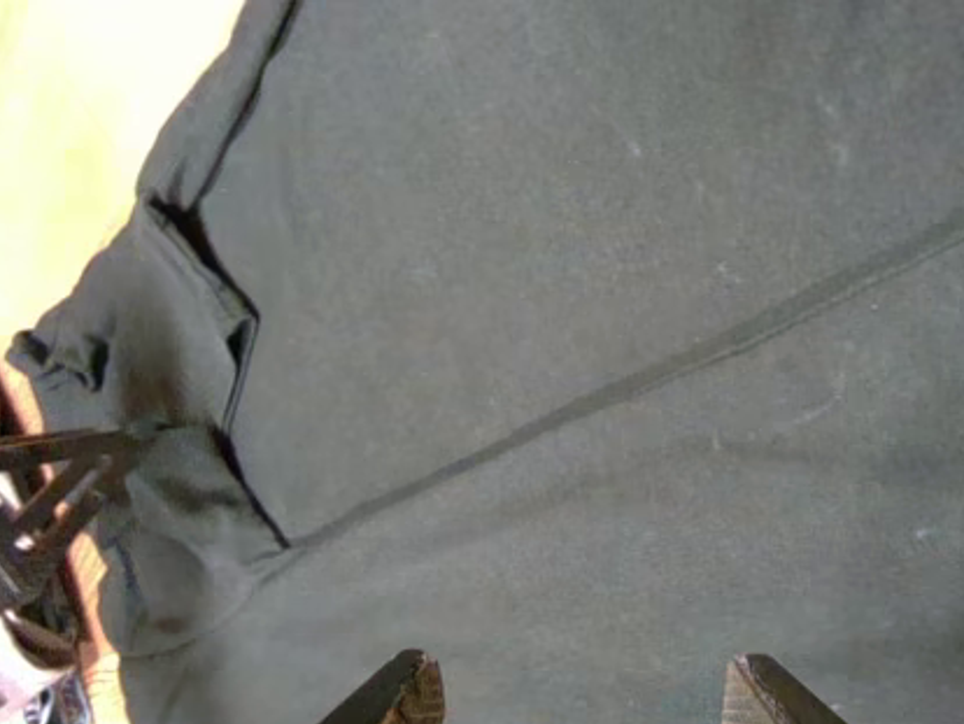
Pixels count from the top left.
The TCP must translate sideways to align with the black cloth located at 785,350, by 0.058 meters right.
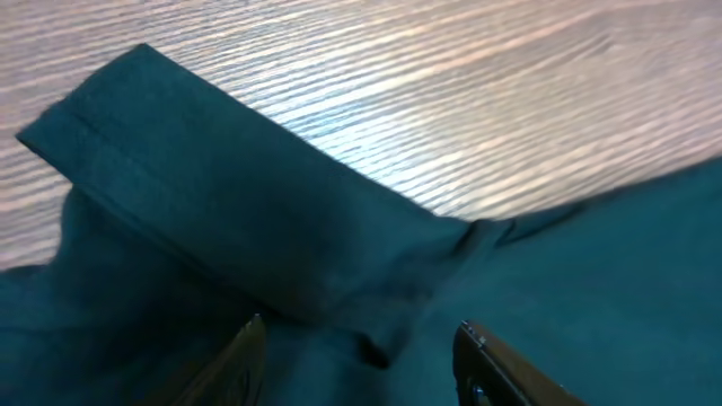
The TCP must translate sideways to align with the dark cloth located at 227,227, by 0.052 meters left.
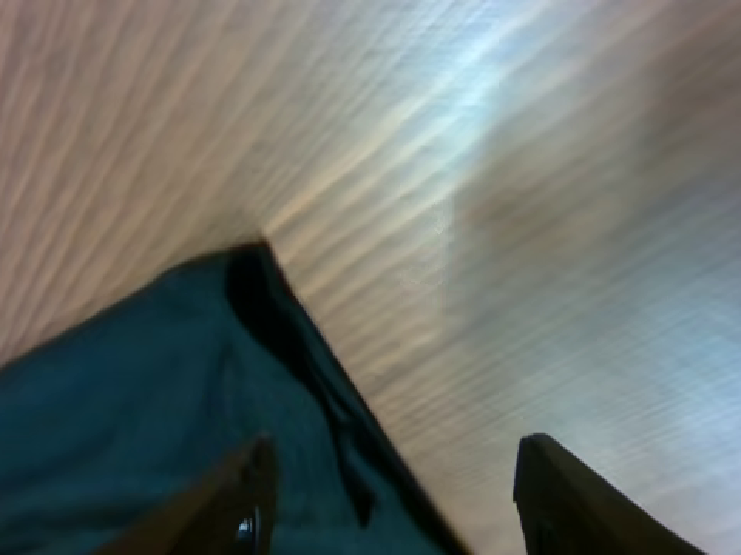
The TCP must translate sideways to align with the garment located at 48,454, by 0.205 meters left.
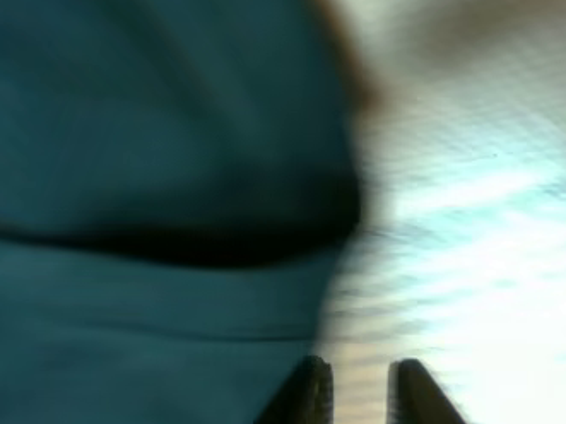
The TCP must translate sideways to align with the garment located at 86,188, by 0.076 meters left.
